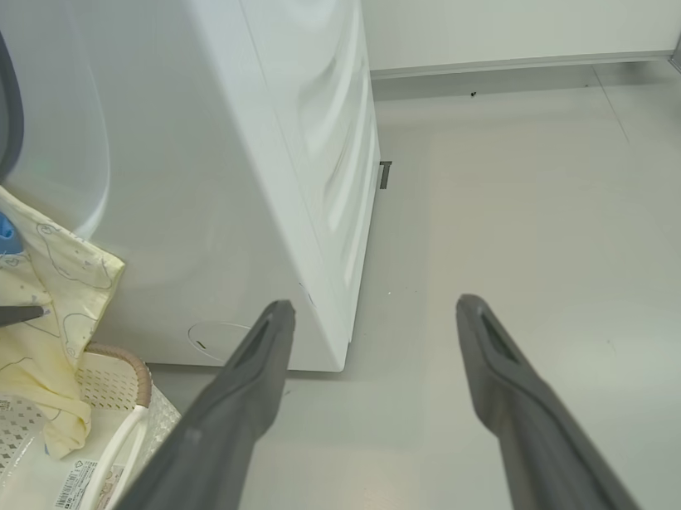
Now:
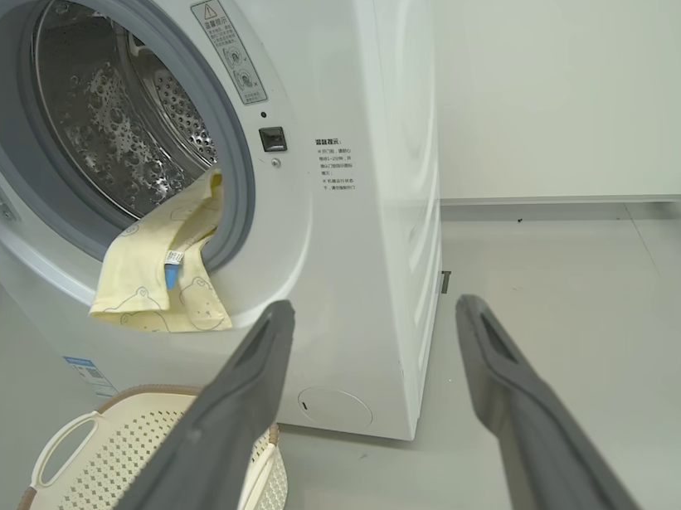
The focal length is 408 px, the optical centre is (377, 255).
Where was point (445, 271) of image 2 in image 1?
[385, 161]
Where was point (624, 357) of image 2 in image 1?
[592, 248]
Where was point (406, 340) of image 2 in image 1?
[311, 253]
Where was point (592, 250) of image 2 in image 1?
[556, 125]
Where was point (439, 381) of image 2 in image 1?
[376, 293]
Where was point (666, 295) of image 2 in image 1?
[640, 172]
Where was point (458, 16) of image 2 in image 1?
out of view
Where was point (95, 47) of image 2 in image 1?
out of view
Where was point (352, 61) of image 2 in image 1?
out of view
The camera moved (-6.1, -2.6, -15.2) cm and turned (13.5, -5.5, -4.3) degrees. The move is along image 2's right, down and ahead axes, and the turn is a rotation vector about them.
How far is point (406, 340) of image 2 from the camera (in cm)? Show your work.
In image 1: (311, 253)
Lens distortion: small
Without the rotation = (311, 253) rotated by (-13.5, 5.5, 4.3) degrees = (346, 347)
Parallax in x = 346 - 406 = -60 px
Pixels from centre = 346 - 377 = -31 px
Depth = (focal length · move right - pixels from centre · move ahead) / parallax = (408 · (-6.1) - (-31) · (-15.2)) / (-60) = (-2488.8 - 471.2) / (-60) = -2960 / (-60) = 49.3 cm
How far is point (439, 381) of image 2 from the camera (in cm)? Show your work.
In image 1: (376, 293)
Lens distortion: small
Without the rotation = (376, 293) rotated by (-13.5, 5.5, 4.3) degrees = (410, 396)
Parallax in x = 410 - 439 = -29 px
Pixels from centre = 410 - 377 = 33 px
Depth = (focal length · move right - pixels from centre · move ahead) / parallax = (408 · (-6.1) - 33 · (-15.2)) / (-29) = (-2488.8 - (-501.6)) / (-29) = -1987.2 / (-29) = 68.5 cm
